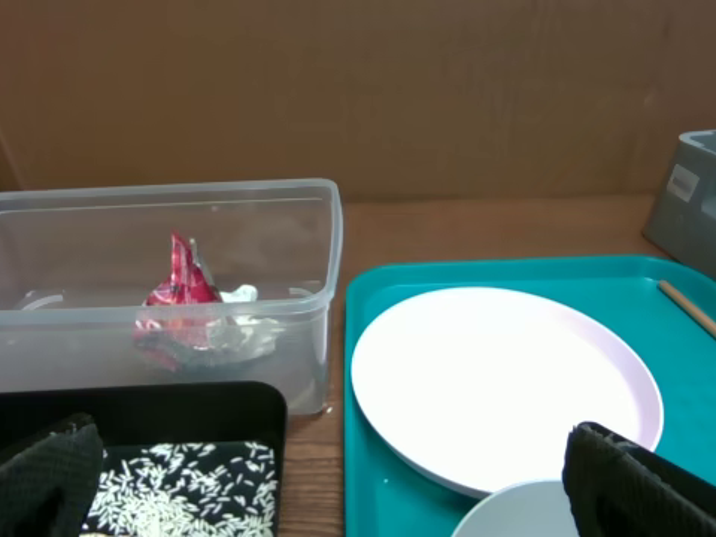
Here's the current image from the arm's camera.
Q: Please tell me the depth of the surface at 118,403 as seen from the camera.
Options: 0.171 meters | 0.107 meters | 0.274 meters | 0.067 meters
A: 0.274 meters
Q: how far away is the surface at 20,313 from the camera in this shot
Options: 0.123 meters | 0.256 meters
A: 0.256 meters
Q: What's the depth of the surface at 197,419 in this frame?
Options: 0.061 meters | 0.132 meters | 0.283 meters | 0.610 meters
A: 0.283 meters
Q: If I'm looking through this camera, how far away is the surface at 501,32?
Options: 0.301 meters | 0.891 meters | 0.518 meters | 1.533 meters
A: 0.518 meters
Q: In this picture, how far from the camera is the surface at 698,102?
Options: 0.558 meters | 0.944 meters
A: 0.558 meters
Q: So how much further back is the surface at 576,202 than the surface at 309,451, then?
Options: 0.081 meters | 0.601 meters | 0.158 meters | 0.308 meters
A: 0.308 meters
